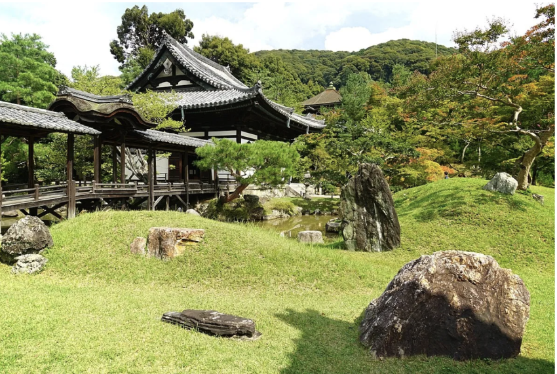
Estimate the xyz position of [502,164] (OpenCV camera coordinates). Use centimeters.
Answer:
(1235, -126, 1844)

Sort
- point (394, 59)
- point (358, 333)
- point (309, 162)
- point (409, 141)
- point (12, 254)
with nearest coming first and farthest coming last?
point (358, 333) → point (12, 254) → point (409, 141) → point (309, 162) → point (394, 59)

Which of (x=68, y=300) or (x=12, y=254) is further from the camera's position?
(x=12, y=254)

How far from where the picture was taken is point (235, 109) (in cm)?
1833

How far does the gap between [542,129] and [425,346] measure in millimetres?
13635

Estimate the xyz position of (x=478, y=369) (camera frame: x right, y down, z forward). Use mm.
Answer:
(2194, 2004, 3672)

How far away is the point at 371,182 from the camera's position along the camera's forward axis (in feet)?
33.0

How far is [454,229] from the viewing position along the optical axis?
34.6 feet

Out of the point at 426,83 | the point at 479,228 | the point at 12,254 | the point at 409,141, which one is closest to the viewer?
the point at 12,254

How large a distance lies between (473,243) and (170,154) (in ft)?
49.2

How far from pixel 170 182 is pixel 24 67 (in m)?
13.1

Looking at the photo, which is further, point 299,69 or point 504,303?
point 299,69

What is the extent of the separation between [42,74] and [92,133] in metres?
14.0

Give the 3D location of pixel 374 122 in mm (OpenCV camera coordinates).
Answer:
(5950, -4021, 20766)

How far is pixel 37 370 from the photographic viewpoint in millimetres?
3379

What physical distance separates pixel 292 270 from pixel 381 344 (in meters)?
3.46

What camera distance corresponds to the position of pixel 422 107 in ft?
46.1

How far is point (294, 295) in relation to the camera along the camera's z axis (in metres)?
6.70

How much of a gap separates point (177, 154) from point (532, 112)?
18.7 meters

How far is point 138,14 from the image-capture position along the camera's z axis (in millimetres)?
44312

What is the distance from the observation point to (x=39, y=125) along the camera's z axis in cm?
923

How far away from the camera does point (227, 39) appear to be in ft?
144

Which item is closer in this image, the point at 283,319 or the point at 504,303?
the point at 504,303
